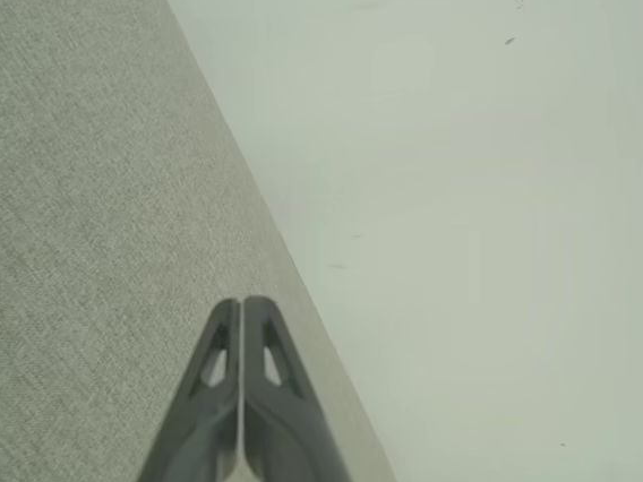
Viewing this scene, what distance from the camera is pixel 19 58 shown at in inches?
9.63

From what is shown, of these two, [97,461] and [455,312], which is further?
[455,312]

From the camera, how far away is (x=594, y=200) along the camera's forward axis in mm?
648

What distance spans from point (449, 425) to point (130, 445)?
62.5 centimetres

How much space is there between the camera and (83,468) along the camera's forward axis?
0.631ft

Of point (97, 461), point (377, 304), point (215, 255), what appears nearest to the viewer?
point (97, 461)

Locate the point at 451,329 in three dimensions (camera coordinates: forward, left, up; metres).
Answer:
(0.712, -0.162, -0.113)

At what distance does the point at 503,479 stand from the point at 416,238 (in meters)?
0.38

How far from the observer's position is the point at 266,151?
0.63m

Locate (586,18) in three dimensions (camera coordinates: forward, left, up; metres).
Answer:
(0.580, -0.250, 0.210)

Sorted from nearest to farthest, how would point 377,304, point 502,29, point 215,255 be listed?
1. point 215,255
2. point 502,29
3. point 377,304

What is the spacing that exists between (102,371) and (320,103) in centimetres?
44.8

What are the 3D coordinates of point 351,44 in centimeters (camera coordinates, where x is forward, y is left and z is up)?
(58.8, -2.9, 19.9)

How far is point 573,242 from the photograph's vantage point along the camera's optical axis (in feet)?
2.19

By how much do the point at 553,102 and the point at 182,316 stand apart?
47.6cm

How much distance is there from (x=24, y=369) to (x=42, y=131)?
114 mm

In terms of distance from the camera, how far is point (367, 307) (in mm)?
701

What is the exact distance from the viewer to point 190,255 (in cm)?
34.2

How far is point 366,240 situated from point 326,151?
0.12 metres

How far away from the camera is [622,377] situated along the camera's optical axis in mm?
733

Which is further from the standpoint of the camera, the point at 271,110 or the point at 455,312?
the point at 455,312

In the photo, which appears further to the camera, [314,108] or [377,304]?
[377,304]

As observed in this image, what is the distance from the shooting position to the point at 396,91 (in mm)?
605
